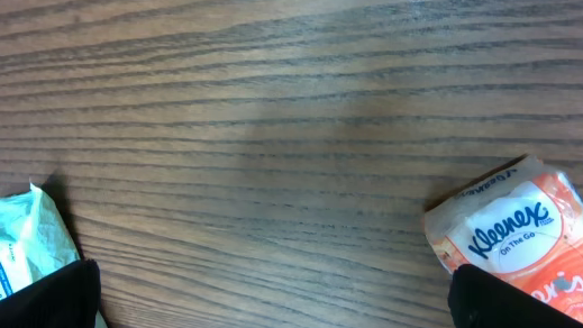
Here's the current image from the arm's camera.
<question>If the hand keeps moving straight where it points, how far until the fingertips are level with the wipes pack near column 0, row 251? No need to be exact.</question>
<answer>8 centimeters</answer>
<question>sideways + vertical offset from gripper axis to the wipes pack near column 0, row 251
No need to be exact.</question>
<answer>14 centimeters to the left; 6 centimeters down</answer>
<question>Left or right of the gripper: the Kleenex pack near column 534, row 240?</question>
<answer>Right</answer>
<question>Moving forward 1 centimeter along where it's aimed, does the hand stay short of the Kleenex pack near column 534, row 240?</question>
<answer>Yes</answer>
